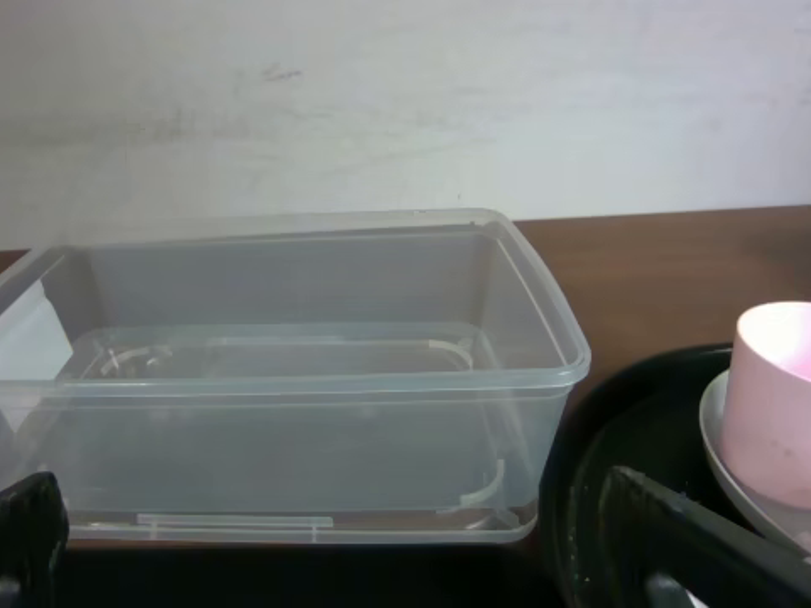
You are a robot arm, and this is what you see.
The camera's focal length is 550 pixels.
Operator: Relative to the hand, does the pink cup at (798, 428) fall on the left or right?
Robot: right
